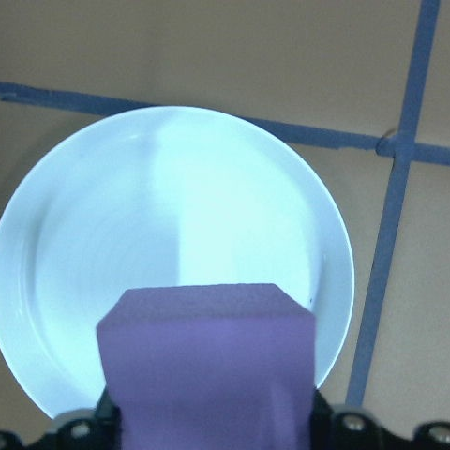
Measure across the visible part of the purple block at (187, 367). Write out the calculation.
True size ≈ 5.8 cm
Edges: (103, 367), (313, 367)
Size in the image = 313 − 103 = 210 px
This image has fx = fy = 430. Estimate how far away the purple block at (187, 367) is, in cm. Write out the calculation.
Depth = focal length × true size ÷ size in the image = 430 × 5.8 ÷ 210 = 11.9 cm
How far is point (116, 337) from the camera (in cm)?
11.9
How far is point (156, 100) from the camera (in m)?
0.230
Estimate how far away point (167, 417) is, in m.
0.120
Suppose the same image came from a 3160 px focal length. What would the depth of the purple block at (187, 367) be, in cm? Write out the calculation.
Depth = focal length × true size ÷ size in the image = 3160 × 5.8 ÷ 210 = 87.3 cm
